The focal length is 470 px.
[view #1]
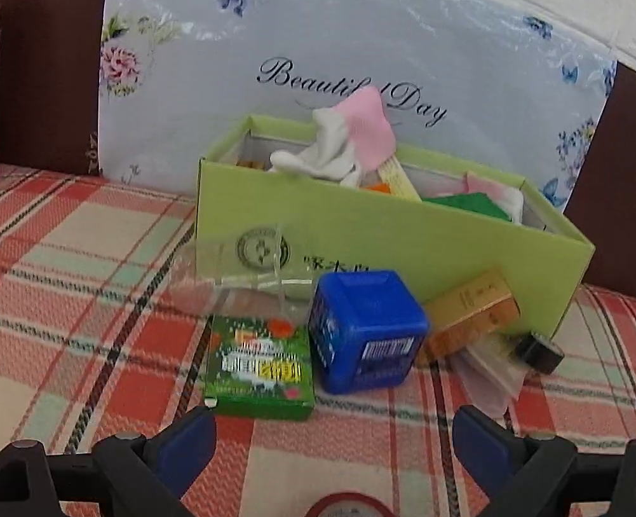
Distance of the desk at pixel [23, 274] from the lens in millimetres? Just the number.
299
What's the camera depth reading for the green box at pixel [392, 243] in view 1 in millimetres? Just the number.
304
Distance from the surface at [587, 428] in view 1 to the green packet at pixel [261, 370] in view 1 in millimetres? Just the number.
241
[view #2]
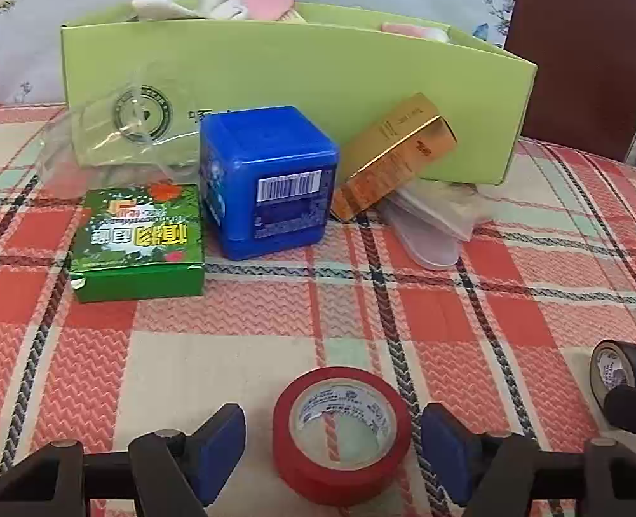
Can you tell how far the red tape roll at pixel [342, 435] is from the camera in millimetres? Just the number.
157
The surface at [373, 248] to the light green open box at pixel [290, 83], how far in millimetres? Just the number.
101
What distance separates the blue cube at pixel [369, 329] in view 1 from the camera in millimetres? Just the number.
251
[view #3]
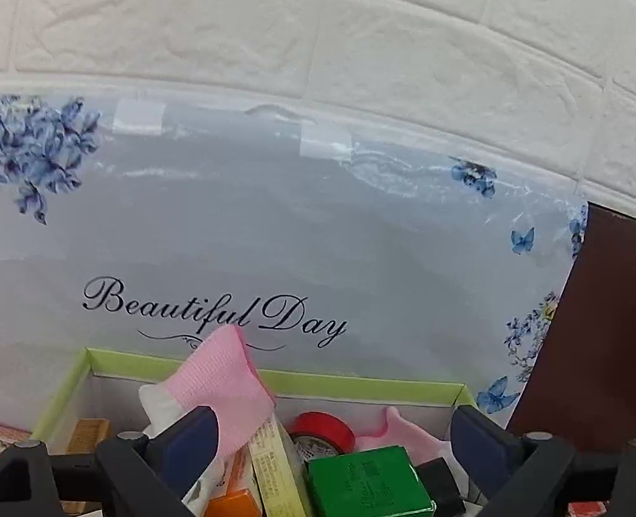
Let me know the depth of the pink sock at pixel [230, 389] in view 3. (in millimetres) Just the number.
245
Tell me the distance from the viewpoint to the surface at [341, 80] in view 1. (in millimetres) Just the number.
402
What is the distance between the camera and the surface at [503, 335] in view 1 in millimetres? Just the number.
325
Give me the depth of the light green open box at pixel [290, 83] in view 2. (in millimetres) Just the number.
247
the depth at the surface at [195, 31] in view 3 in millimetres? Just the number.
250
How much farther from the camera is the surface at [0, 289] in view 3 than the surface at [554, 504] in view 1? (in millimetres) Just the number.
198
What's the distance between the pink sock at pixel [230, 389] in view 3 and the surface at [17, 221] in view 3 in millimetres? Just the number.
172
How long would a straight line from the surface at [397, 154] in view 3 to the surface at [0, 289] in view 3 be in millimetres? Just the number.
275
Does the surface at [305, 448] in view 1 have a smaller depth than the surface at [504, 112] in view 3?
Yes
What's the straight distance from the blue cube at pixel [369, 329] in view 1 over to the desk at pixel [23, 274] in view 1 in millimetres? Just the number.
251
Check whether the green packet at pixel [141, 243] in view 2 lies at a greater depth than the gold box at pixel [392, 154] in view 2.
No
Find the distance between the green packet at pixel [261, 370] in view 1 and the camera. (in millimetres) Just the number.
257
